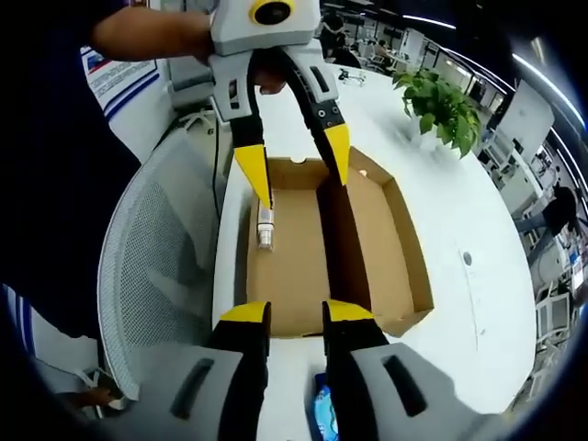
Q: What's the depth to the spot at pixel (382,110)?
A: roughly 73 centimetres
Q: Work out how far the spot at pixel (441,214) is from the camera's viewpoint.
A: roughly 42 centimetres
Q: Out of the spot at pixel (359,173) and the spot at pixel (186,183), which one is the farther away?
A: the spot at pixel (359,173)
Q: How far away from the viewer does the spot at pixel (447,135) sit?
A: roughly 44 centimetres
Q: Pick the farther one: the spot at pixel (382,84) or the spot at pixel (152,282).
A: the spot at pixel (382,84)
